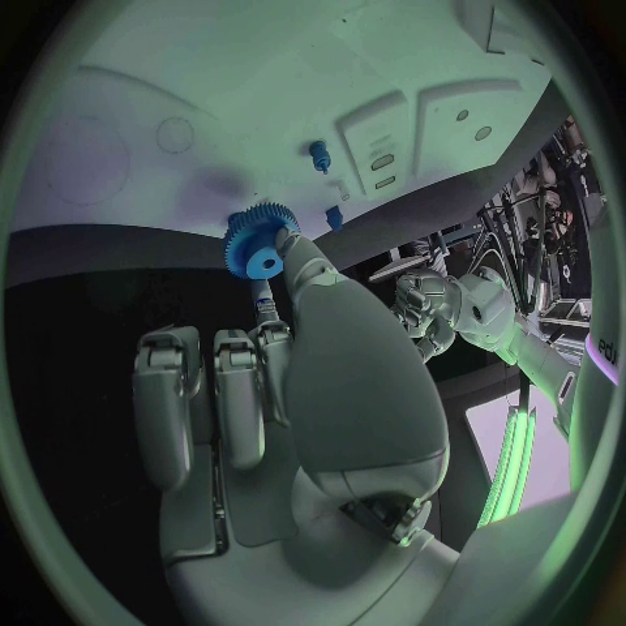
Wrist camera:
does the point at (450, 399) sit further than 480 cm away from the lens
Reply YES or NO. NO
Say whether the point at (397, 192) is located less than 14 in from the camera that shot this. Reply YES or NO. YES
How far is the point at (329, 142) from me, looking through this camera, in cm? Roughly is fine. About 11 cm from the camera.
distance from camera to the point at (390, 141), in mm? The point at (390, 141) sits about 110 mm away.
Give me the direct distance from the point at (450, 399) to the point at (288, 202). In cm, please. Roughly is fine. 299 cm or so.
